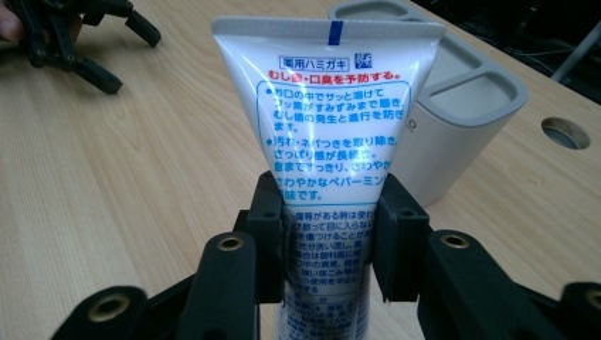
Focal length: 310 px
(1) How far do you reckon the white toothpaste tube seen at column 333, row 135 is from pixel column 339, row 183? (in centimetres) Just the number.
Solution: 1.2
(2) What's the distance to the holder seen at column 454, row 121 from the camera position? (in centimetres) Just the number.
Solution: 17.7
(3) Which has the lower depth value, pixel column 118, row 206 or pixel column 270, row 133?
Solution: pixel column 270, row 133
